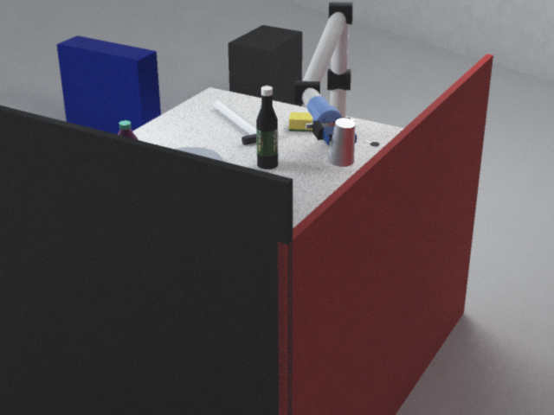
**Question:** Need to know the nearer one: the spot at pixel x=215, y=11 or the bottle at x=267, y=132.
**Answer:** bottle at x=267, y=132

**Question:** Along the viewing direction, how far away is the hammer at x=239, y=123 (m)?
**Answer:** 2.78

**Question:** please estimate depth for the spot at pixel x=254, y=135
Answer in m.
**Answer:** 2.68

**Question:** Which object, the sponge at x=299, y=121 or the cup at x=343, y=143, has more distance to the camera?
**Answer:** sponge

**Question:** Tell me the distance from the viewpoint to the spot at pixel x=511, y=188. Answer in m.
**Answer:** 3.75

**Question:** Distance, the hammer at x=239, y=123 to the spot at pixel x=511, y=188 (m)?
**Answer:** 1.47

**Question:** Are the camera and the spot at pixel x=307, y=104 separated by more than 1 metre? (Y/N)
**Answer:** Y

**Question:** Estimate how far from the lens the spot at pixel x=36, y=239 is. Answer in m.
**Answer:** 2.01

